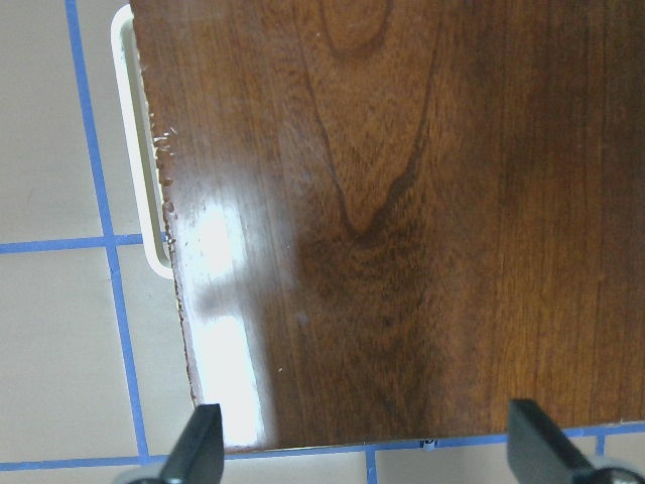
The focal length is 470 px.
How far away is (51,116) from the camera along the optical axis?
43.3cm

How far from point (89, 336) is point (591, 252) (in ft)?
1.473

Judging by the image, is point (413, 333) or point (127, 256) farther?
point (127, 256)

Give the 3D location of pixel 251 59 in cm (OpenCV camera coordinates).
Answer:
(-3.5, -8.6, 21.9)

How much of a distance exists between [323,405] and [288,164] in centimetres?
12.9

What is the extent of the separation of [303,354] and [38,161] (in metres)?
0.351

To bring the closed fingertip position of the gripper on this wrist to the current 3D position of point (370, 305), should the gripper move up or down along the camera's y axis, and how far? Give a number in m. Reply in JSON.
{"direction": "up", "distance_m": 0.026}

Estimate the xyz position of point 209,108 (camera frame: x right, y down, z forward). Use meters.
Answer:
(-0.056, -0.065, 0.224)

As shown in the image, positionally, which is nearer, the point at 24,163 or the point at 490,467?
the point at 24,163

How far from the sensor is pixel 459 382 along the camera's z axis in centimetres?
24.9

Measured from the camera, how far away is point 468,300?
241mm

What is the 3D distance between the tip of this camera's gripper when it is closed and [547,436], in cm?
6.1

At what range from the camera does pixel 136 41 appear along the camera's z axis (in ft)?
0.720

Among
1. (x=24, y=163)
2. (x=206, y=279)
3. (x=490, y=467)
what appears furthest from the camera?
(x=490, y=467)

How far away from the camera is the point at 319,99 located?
0.730ft

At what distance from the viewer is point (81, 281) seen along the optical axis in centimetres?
46.1

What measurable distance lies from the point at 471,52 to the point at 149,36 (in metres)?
0.150

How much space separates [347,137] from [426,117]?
1.54 inches

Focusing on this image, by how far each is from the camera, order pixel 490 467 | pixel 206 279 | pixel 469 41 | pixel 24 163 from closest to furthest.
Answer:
pixel 469 41
pixel 206 279
pixel 24 163
pixel 490 467

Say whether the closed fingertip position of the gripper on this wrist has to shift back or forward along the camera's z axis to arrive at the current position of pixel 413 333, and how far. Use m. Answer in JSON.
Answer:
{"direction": "forward", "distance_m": 0.084}

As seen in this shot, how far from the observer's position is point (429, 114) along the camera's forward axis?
0.223 m

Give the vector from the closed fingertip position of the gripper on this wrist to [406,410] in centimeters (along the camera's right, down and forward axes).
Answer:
(3.1, 3.3, 9.2)

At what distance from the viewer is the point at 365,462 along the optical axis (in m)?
0.488

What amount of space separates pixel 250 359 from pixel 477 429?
129 mm

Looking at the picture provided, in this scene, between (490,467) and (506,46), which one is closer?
(506,46)

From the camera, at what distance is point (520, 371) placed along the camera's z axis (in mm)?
248

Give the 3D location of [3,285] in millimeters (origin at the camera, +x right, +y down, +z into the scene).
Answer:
(-320, 42, 463)
